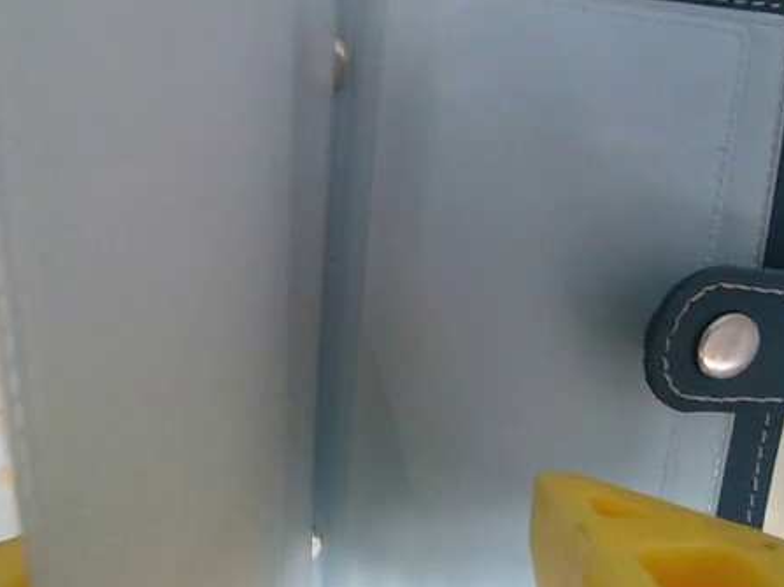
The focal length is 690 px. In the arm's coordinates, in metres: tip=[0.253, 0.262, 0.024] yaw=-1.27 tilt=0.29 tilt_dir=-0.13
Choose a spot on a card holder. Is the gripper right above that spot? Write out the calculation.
Card holder: at (309, 300)
Going straight down, the gripper lands at: (380, 464)
Gap right in the image ≈ -0.010 m
Gap up in the image ≈ 0.026 m
Image right, in the arm's axes = (cos(yaw), sin(yaw)) = (cos(-1.27), sin(-1.27)) = (0.296, -0.955)
Image up, in the arm's axes = (-sin(yaw), cos(yaw)) = (0.955, 0.296)
Move = gap right × image right + gap up × image up = -0.010 × (0.296, -0.955) + 0.026 × (0.955, 0.296) = (0.022, 0.017) m
Goal = tip + move = (0.253, 0.262) + (0.022, 0.017) = (0.275, 0.279) m
Distance to move = √(0.022² + 0.017²) = 0.028 m
Lined up (within 0.02 m)? 0.028 ≥ 0.02, so no
